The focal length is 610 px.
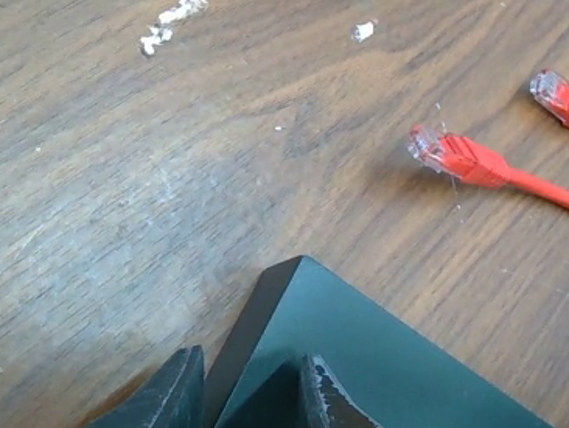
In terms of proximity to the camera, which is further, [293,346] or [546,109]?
[546,109]

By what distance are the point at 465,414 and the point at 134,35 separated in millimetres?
145

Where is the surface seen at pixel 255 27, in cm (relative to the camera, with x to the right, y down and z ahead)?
(-0.9, -5.8, 19.6)

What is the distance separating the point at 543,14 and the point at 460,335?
0.144 metres

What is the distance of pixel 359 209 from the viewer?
7.79 inches

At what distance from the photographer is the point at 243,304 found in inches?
6.83

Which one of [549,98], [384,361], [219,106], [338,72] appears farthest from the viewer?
[549,98]

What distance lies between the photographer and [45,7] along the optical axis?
169 millimetres

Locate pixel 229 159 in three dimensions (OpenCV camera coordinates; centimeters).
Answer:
(-1.6, -1.6, 18.2)

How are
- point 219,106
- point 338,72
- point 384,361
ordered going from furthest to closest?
point 338,72, point 219,106, point 384,361

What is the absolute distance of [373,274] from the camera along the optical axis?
0.195 meters

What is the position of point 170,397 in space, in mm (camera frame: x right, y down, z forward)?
(-21, 33, 107)

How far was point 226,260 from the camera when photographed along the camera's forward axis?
174 millimetres

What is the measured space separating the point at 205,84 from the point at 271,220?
0.045 metres

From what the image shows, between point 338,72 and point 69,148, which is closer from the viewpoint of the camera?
point 69,148

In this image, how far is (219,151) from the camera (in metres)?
0.181

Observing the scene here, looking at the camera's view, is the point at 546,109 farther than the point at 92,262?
Yes

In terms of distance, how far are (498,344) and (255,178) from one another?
0.105m

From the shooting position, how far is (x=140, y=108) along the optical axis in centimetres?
17.4

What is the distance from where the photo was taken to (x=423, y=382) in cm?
16.7

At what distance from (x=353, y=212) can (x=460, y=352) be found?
0.200 feet

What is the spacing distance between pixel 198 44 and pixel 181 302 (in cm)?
7.8

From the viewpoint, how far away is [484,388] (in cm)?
17.5
